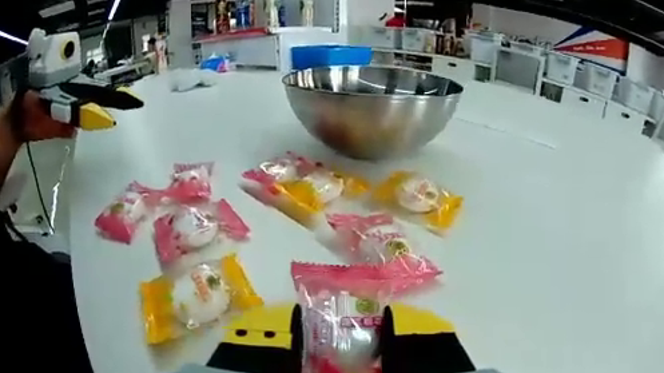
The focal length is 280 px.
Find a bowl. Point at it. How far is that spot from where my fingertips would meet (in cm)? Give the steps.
Where the fingertips would meet: pixel (364, 284), depth ≈ 12.8 cm
Bowl: pixel (365, 111), depth ≈ 23.0 cm
Forward = object depth - fingertip depth = 23.0 - 12.8 = 10.2 cm
Right of the fingertips ≈ 0.9 cm
Down from the fingertips ≈ -10.3 cm
Total distance = √(forward² + right² + down²) = √(10.2² + 0.9² + (-10.3)²) = 14.5 cm
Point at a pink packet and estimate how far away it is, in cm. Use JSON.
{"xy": [187, 229], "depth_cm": 17.7}
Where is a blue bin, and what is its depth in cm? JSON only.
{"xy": [303, 55], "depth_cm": 95.9}
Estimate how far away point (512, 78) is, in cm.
188.4
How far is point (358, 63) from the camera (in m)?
1.040
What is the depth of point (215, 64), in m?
1.065
